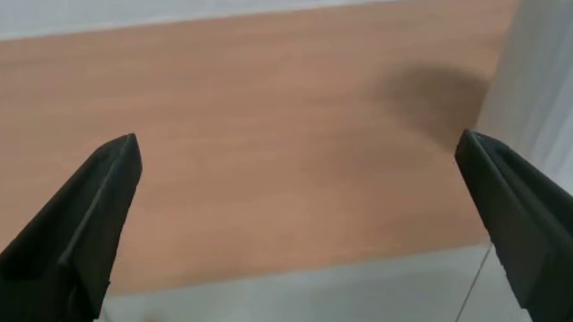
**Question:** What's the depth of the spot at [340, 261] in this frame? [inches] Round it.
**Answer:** ~15 inches

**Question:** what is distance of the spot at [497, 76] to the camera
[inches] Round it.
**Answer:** ~16 inches

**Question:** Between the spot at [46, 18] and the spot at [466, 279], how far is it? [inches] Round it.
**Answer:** ~32 inches

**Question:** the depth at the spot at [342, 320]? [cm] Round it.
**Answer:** ~46 centimetres

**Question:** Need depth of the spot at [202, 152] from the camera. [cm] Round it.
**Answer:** ~50 centimetres

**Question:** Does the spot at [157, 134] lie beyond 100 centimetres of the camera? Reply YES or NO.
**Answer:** NO

